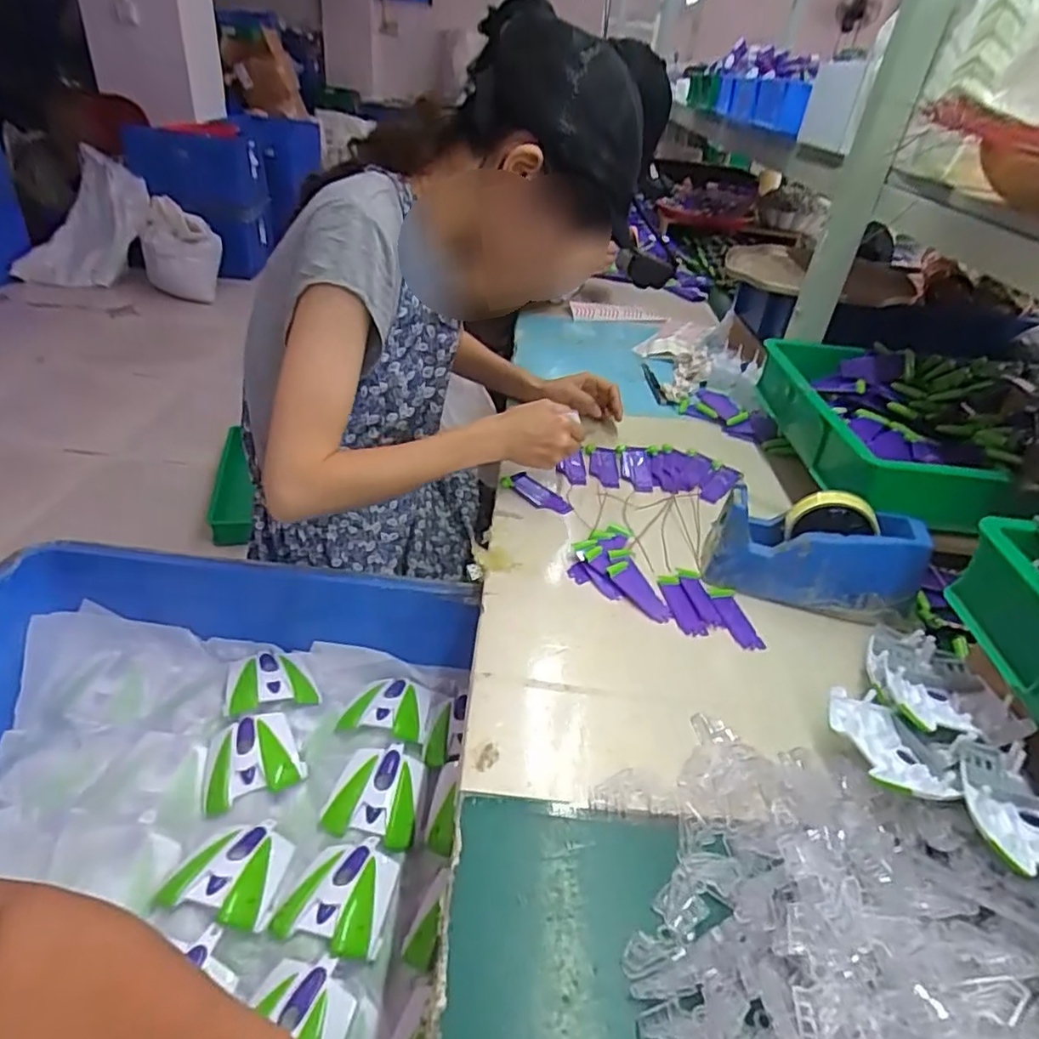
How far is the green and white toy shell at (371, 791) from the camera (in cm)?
63.8
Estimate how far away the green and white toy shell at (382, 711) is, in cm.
71.7
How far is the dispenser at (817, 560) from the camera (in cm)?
64.8
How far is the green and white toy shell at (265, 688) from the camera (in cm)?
72.2
